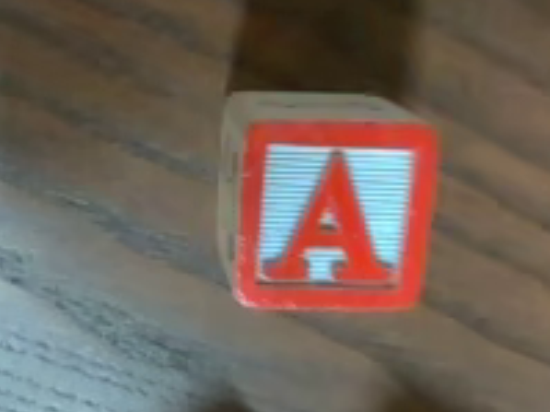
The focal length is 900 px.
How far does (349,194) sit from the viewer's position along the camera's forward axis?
138 mm

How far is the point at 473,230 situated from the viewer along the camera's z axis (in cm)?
17.7

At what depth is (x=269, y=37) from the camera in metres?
0.161

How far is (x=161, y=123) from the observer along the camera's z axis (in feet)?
0.531

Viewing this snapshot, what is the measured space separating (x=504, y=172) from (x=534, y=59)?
2.1 cm

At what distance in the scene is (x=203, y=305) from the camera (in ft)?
0.564

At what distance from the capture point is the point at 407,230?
14.1 cm

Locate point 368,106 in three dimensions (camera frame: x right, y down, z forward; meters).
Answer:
(0.015, -0.016, 0.152)

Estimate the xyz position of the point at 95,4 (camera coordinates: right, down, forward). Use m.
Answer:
(-0.031, -0.035, 0.154)

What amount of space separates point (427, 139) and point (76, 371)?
0.268ft

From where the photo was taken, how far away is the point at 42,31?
0.154 m

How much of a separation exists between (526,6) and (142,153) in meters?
0.074

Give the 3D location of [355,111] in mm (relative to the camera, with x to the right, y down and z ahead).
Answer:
(12, -15, 144)

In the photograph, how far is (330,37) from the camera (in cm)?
16.3

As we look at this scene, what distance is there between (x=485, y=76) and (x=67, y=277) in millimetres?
86

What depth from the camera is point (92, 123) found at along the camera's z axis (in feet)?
0.524
